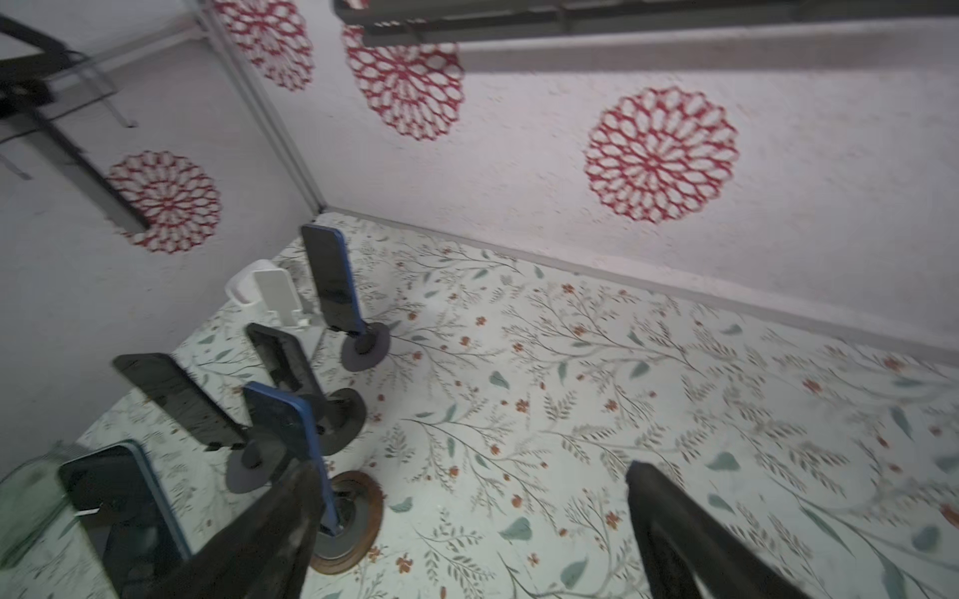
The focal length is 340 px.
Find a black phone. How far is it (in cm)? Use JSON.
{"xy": [324, 244], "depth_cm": 42.6}
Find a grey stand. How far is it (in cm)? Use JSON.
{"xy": [364, 352], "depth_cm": 53.0}
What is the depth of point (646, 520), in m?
0.09
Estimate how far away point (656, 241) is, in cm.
51.5
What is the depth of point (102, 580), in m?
0.39
